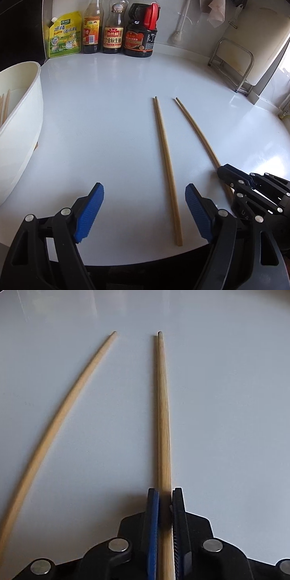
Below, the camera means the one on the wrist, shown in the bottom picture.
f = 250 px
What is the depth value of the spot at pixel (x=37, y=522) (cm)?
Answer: 12.4 cm
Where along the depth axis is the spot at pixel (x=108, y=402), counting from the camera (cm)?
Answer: 17.5 cm
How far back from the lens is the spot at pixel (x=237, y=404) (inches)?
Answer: 6.6 in
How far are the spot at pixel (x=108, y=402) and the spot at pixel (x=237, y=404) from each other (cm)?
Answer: 9.3 cm
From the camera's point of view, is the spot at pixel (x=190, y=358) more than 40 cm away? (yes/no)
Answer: no
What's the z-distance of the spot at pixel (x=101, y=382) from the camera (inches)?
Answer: 7.4 in
